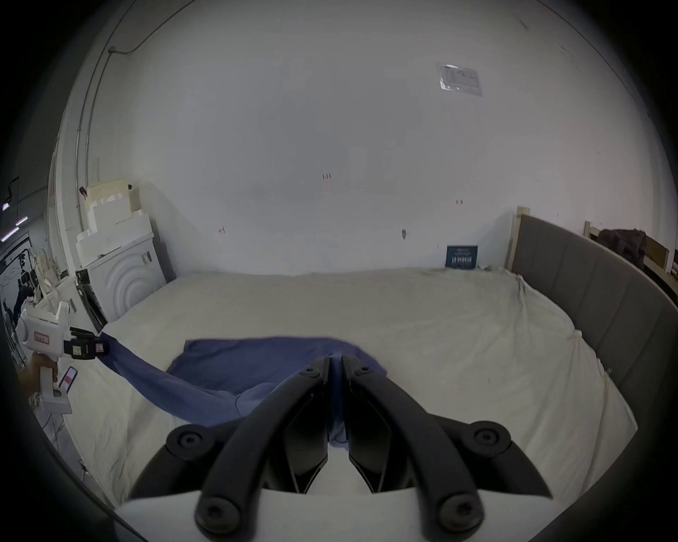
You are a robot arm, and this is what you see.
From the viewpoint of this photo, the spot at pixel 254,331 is 23.3 inches away.
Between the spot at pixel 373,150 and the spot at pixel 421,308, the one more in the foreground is the spot at pixel 421,308.
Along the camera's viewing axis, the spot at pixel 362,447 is 2.8 inches out.
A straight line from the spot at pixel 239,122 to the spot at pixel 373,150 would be 27.4 inches long.
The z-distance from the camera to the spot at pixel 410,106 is 25.6 inches.
